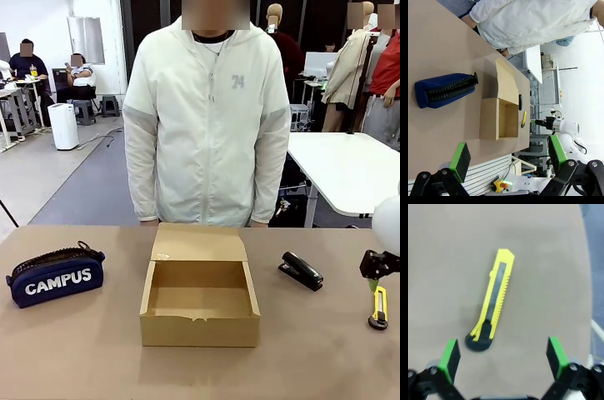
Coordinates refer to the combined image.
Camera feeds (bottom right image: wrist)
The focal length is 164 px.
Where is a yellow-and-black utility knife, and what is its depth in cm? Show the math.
Location: (492, 302)
Opposite edges: (474, 351), (511, 252)
Size in the image = √((511 − 474)² + (351 − 252)²) = 106 px
Physical size ≈ 14.6 cm
Depth = focal length × physical size / size in the image = 164 × 14.6 / 106 = 22.6 cm
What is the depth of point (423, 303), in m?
0.211
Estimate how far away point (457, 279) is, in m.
0.211
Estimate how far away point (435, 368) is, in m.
0.099
